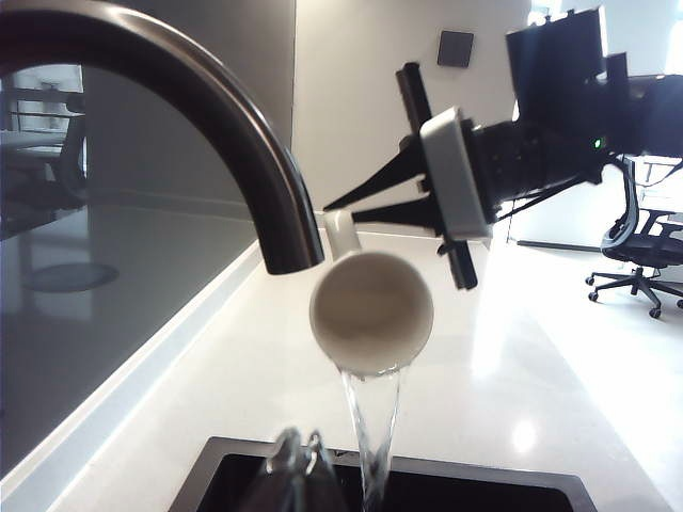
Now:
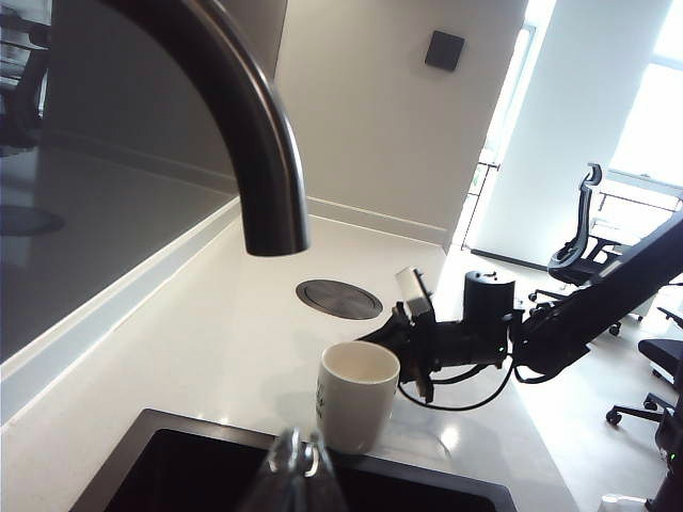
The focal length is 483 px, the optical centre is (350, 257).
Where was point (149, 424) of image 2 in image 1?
[217, 450]
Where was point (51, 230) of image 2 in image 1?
[105, 281]
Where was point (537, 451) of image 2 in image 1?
[607, 437]
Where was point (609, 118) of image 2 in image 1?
hidden
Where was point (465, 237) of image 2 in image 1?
[509, 229]
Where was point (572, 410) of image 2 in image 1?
[649, 392]
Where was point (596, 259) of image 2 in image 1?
[651, 232]
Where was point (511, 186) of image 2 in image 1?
hidden
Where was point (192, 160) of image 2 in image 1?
[226, 196]
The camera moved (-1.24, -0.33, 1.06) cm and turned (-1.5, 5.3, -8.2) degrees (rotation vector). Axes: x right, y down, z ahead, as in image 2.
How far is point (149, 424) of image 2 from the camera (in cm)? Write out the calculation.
Match in image 1: (217, 450)
Lens distortion: small
Corrected for the turn = (217, 450) rotated by (1.5, -5.3, 8.2) degrees = (143, 417)
Disparity in y = 417 - 424 = -7 px, too small to triangulate
Estimated depth ≈ 49.0 cm
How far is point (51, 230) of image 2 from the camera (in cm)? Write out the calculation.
Match in image 1: (105, 281)
Lens distortion: small
Corrected for the turn = (105, 281) rotated by (1.5, -5.3, 8.2) degrees = (46, 229)
Disparity in x = 46 - 51 = -5 px, too small to triangulate
Estimated depth ≈ 49.1 cm
